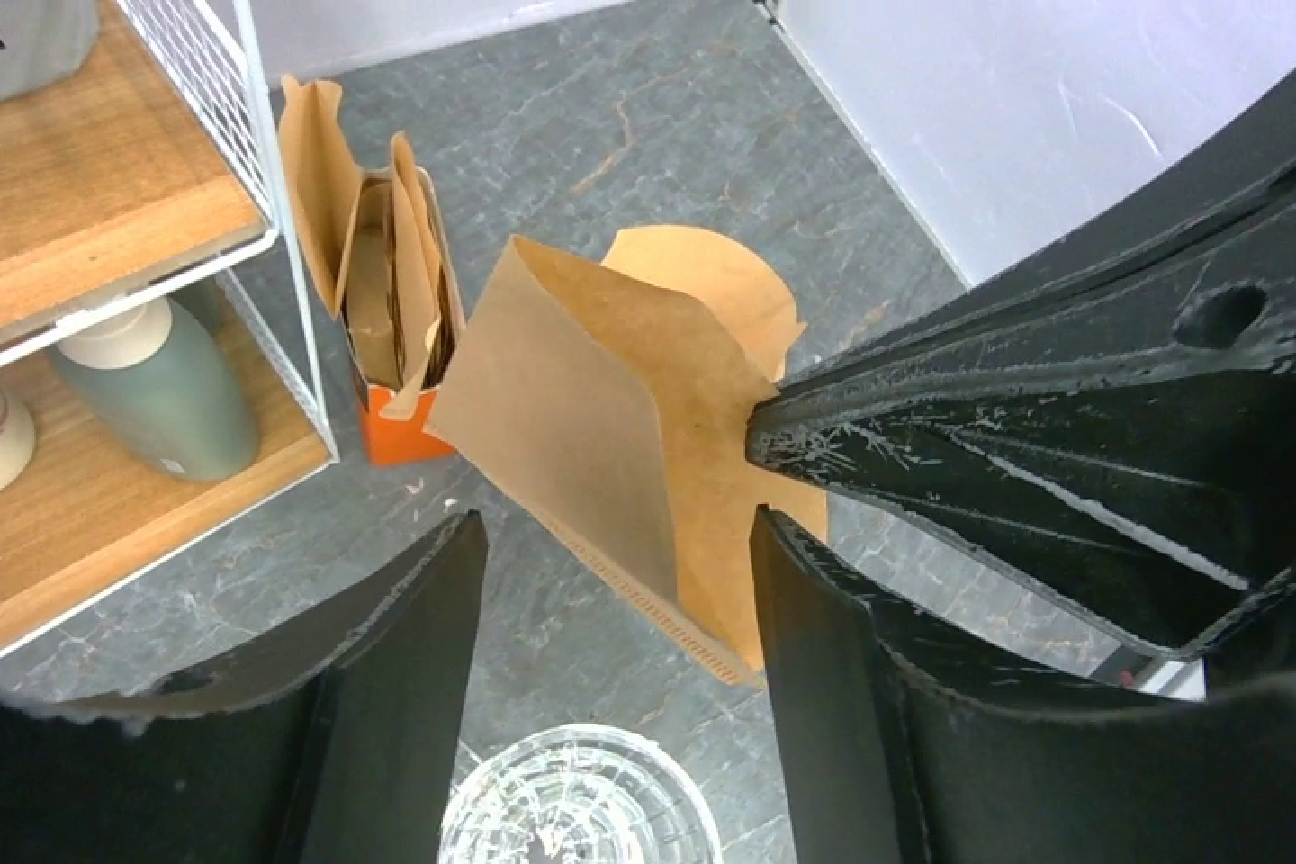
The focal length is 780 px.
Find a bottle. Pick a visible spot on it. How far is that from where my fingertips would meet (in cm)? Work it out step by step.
Where the fingertips would meet: at (616, 531), depth: about 14.9 cm
Bottle: at (144, 368), depth: about 34.9 cm
Forward = object depth - fingertip depth = 34.9 - 14.9 = 20.0 cm
Right of the fingertips: about -21.6 cm
Down from the fingertips: about -4.8 cm
Straight-line distance = sqrt(forward^2 + right^2 + down^2) = sqrt(20.0^2 + (-21.6)^2 + (-4.8)^2) = 29.8 cm
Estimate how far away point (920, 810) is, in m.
0.067
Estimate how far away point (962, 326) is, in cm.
12.1
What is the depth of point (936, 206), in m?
0.728
